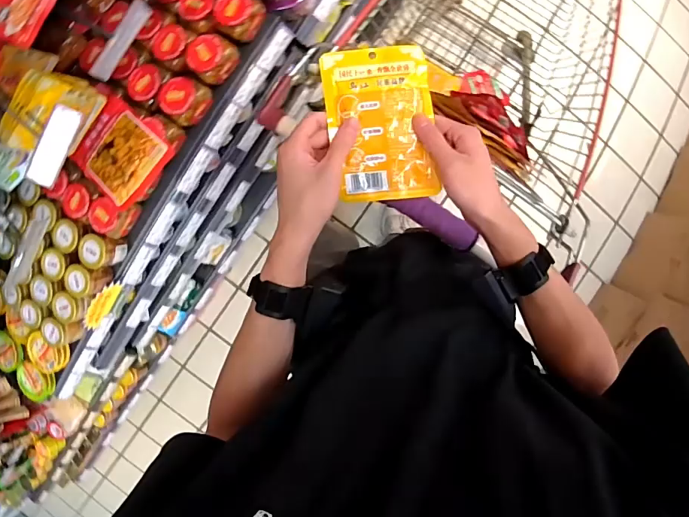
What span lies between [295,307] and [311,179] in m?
0.133

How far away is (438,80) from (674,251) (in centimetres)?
113.0

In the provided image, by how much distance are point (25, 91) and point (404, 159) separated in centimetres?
49.6

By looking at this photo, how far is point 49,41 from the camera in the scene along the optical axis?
25.24 inches

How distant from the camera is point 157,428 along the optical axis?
1827 mm

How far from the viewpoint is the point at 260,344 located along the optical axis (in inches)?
18.72

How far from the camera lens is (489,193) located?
45.9 centimetres

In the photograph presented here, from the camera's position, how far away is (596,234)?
1.626m

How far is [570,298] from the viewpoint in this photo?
45.9cm

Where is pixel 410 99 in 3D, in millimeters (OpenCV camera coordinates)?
(74, -164, 467)

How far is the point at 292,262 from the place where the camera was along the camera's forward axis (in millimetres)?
474

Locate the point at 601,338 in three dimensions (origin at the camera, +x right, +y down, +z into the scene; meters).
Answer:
(0.287, 0.090, 0.453)

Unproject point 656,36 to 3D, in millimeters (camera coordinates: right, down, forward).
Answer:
(1402, -880, 1495)

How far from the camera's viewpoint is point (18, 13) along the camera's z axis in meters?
0.375

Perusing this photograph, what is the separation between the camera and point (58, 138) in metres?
0.457
